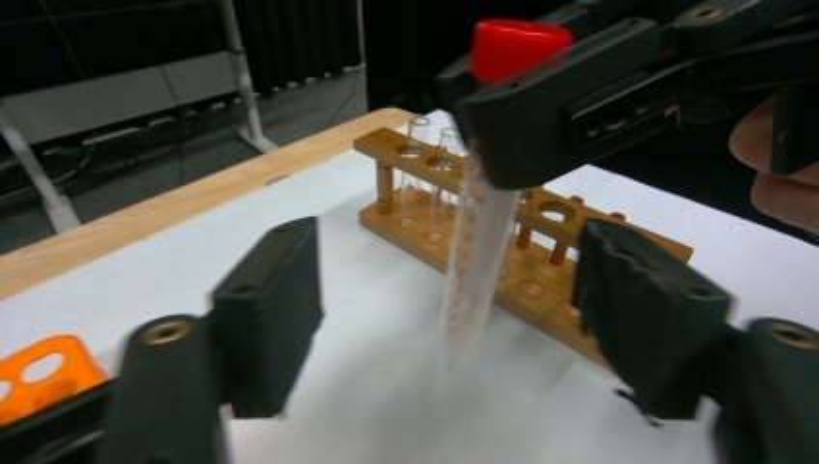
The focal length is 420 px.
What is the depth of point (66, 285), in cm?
32.4
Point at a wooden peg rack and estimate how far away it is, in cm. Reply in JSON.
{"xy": [534, 292], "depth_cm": 30.3}
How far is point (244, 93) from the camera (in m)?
1.663
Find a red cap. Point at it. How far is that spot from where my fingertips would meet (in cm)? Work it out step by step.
Where the fingertips would meet: pixel (445, 260), depth ≈ 11.4 cm
Red cap: pixel (516, 43), depth ≈ 8.9 cm
Ahead = object depth - fingertip depth = 8.9 - 11.4 = -2.5 cm
Right of the fingertips ≈ 1.3 cm
Down from the fingertips ≈ -4.8 cm
Total distance = √(ahead² + right² + down²) = √((-2.5)² + 1.3² + (-4.8)²) = 5.6 cm
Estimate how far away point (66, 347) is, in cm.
22.3
